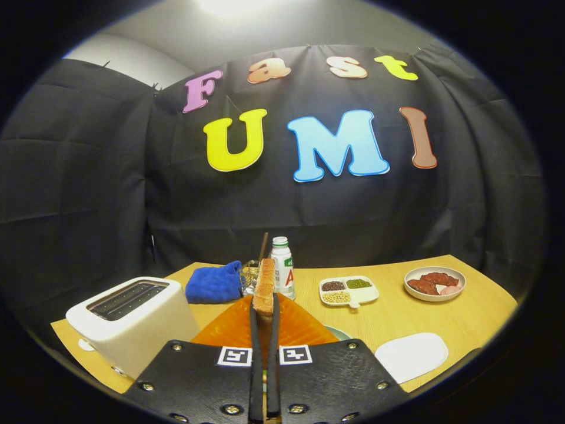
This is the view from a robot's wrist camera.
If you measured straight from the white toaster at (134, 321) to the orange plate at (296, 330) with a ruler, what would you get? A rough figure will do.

approximately 22 cm

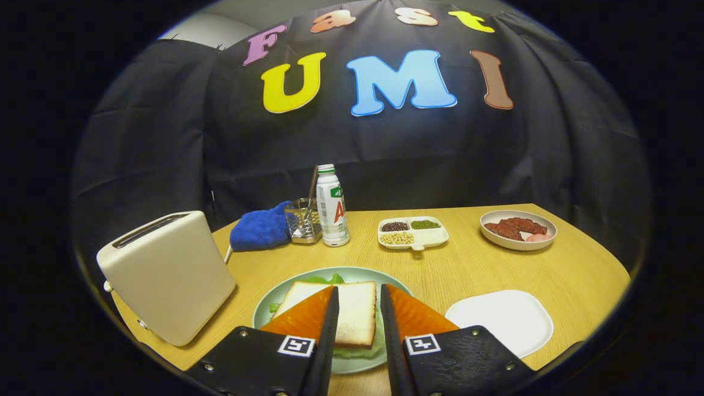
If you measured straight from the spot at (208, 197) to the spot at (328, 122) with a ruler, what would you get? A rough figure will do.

approximately 83 cm

